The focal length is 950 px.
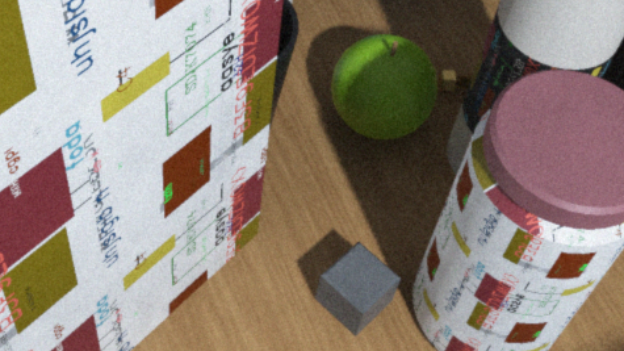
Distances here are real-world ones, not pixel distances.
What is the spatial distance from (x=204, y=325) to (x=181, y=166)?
0.124 m

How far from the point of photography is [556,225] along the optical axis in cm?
36.4

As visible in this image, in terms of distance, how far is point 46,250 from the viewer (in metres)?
0.335

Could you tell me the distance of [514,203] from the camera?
368 millimetres

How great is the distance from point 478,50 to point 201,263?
0.785 ft

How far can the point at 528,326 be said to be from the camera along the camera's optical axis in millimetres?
426

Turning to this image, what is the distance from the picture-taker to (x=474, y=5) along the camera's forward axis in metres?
0.619

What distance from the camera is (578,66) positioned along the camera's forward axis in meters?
0.439

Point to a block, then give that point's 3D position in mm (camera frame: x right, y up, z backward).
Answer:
[356,288], at (22, -55, -464)

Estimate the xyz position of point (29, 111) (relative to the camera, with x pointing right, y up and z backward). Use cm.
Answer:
(-8.2, 1.9, -27.4)

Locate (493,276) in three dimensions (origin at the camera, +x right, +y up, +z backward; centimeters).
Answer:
(7.6, -4.2, -40.1)

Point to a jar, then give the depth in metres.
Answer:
[536,217], 0.365 metres

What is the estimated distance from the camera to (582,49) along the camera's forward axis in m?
0.429

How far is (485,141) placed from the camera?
37.5 cm
